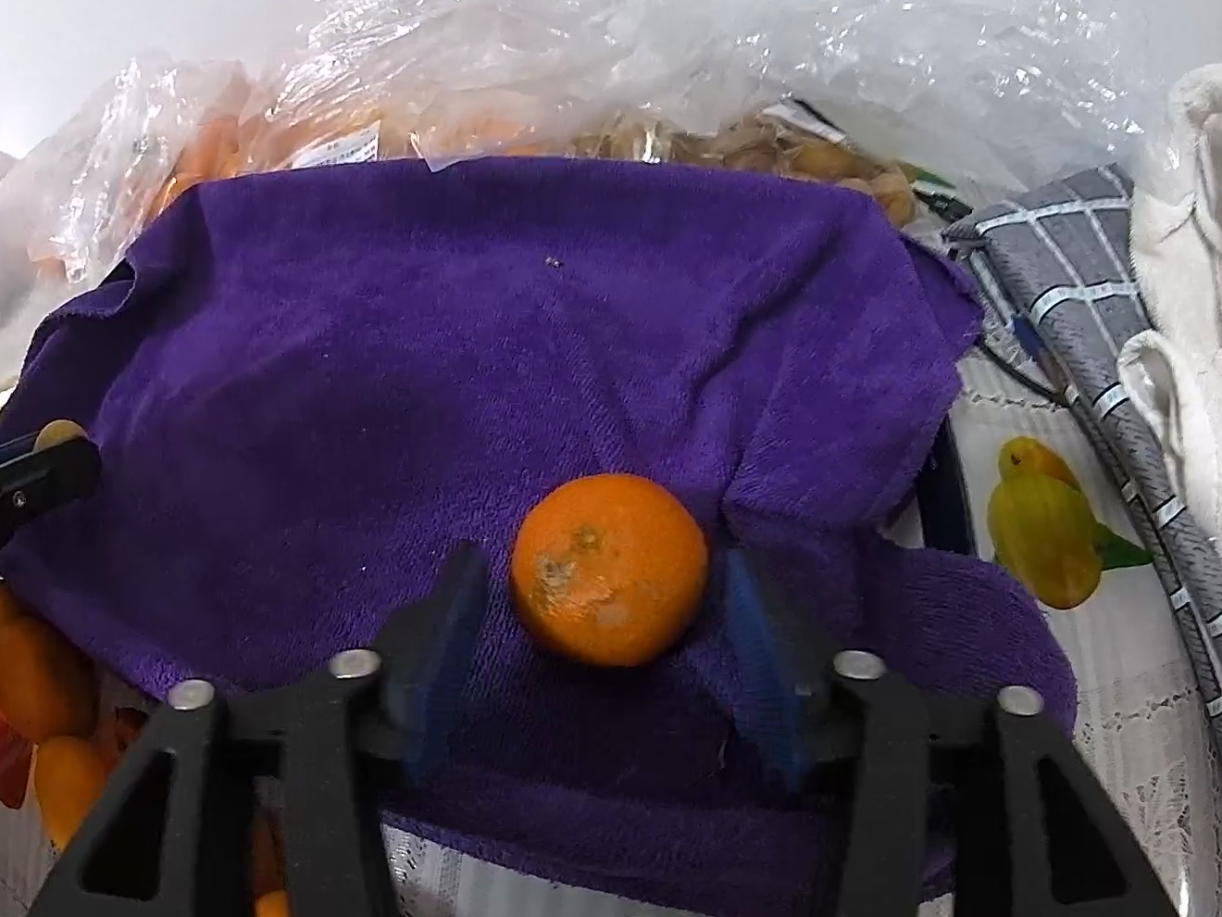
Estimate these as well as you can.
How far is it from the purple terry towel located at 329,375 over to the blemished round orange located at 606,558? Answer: About 0.124 meters
